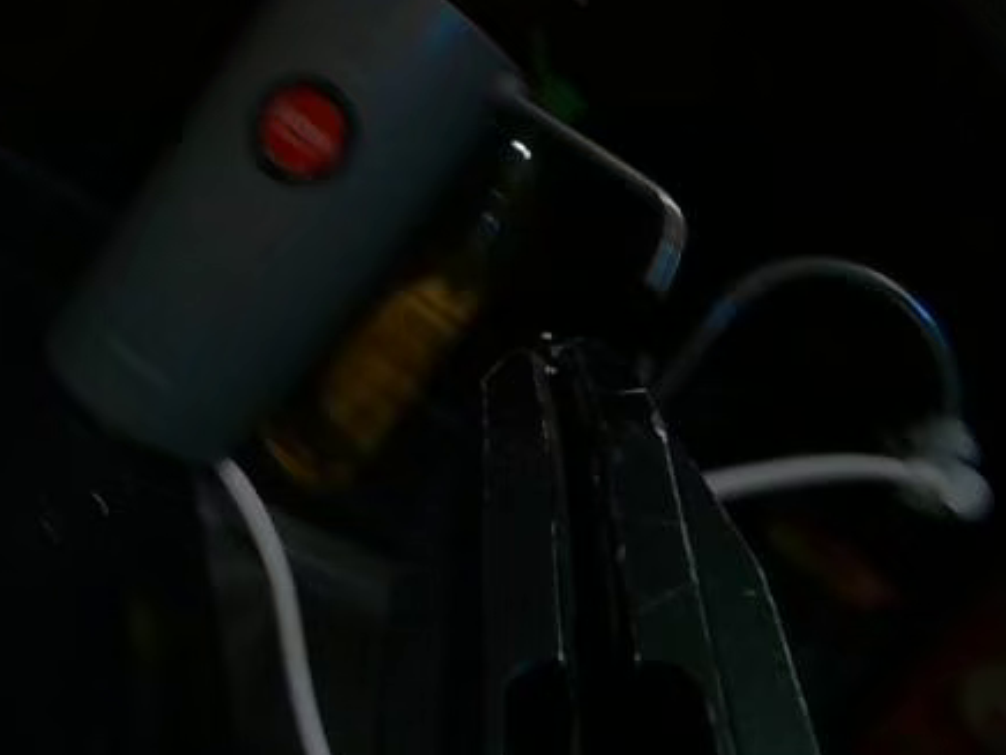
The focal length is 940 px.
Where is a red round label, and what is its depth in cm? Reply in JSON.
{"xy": [305, 125], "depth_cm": 45.1}
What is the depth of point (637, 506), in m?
0.07
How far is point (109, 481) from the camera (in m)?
0.42
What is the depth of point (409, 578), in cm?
7.5
